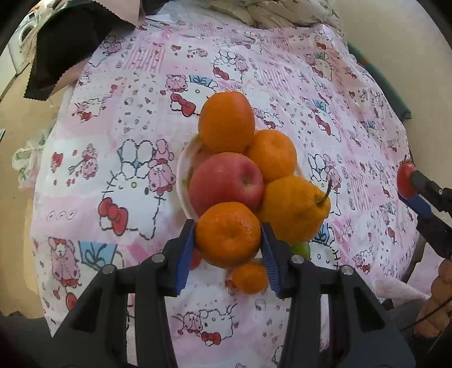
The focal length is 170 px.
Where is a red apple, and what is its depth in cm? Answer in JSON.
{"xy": [226, 181], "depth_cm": 16.6}
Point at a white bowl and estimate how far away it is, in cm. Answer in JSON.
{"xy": [182, 181], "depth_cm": 20.2}
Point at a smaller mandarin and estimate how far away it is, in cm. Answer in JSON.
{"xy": [250, 277], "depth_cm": 16.8}
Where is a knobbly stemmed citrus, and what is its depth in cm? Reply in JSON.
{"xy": [293, 209], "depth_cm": 15.9}
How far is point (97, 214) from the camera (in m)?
0.157
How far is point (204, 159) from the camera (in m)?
0.231
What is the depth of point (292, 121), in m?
0.348
